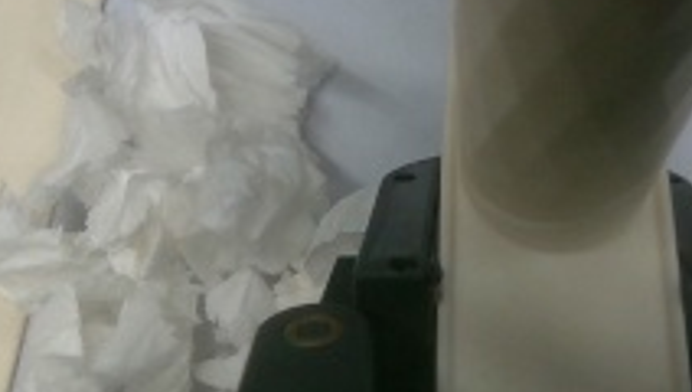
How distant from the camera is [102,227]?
14.5cm

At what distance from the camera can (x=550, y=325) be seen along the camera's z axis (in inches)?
2.99

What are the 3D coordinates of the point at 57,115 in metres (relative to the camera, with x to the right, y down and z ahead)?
(-0.069, -0.020, 0.185)

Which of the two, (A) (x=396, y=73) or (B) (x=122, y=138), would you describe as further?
(A) (x=396, y=73)

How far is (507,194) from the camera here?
7.8cm

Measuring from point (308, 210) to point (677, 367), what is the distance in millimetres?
80

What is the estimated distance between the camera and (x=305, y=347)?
73 mm

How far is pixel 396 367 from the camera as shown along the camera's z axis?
0.266 ft

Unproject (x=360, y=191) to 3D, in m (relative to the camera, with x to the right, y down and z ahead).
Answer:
(0.004, -0.001, 0.161)

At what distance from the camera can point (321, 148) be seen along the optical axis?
180mm

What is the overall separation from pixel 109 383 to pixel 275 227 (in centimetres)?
4.3

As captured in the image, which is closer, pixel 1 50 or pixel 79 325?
pixel 79 325

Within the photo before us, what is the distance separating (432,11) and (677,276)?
13.4cm

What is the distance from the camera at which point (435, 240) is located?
8.7 cm

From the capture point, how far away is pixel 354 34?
0.631 ft

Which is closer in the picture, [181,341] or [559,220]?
[559,220]

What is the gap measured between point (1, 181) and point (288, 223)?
0.084 metres

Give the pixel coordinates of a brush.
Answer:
(585,37)
